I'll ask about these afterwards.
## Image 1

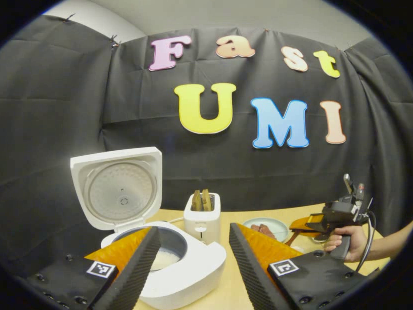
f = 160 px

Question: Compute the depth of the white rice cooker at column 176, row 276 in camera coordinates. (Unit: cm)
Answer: about 23 centimetres

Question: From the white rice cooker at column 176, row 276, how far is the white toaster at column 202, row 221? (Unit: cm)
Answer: about 29 centimetres

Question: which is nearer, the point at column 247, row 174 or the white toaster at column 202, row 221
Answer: the white toaster at column 202, row 221

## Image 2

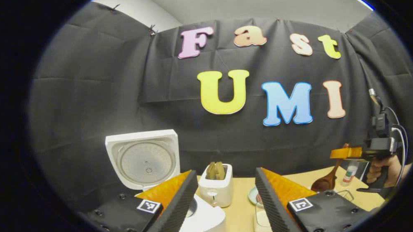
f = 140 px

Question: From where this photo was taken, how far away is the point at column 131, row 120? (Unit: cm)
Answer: about 95 centimetres

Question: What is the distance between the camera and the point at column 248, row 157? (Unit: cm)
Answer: about 84 centimetres

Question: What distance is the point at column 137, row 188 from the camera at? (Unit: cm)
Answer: about 40 centimetres

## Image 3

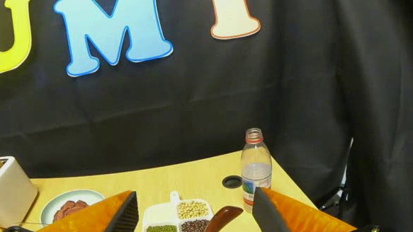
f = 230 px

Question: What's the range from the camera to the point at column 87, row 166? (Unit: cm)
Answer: about 72 centimetres

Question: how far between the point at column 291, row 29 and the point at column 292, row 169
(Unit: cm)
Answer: about 56 centimetres

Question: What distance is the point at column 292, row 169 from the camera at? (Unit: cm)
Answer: about 78 centimetres

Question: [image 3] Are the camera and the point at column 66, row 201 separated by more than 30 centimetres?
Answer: yep

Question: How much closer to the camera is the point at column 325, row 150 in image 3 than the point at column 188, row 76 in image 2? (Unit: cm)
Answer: 22 centimetres

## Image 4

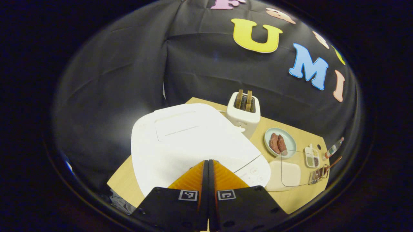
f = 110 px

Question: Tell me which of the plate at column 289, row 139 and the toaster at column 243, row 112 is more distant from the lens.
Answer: the plate

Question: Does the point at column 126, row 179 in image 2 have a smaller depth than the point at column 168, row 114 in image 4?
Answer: nope

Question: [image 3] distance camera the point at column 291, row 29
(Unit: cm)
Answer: about 68 centimetres

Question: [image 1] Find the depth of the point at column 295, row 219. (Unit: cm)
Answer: about 69 centimetres

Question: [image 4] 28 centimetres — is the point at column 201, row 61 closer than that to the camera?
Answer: nope

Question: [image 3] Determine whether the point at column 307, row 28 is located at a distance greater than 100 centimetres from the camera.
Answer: nope

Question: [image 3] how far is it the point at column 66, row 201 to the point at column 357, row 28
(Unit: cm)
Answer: about 103 centimetres

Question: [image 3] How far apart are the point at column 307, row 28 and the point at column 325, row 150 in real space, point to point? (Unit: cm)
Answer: about 48 centimetres

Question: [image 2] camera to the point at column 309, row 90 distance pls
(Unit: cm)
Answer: about 68 centimetres

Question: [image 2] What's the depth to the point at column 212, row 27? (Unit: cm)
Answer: about 89 centimetres

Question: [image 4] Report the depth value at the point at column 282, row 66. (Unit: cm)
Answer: about 46 centimetres

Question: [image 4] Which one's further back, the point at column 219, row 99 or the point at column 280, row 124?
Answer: the point at column 219, row 99

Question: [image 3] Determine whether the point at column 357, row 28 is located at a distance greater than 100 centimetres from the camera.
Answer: nope

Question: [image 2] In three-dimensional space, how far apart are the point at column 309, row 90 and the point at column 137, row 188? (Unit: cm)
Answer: about 114 centimetres

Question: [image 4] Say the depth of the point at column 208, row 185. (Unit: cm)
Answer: about 8 centimetres

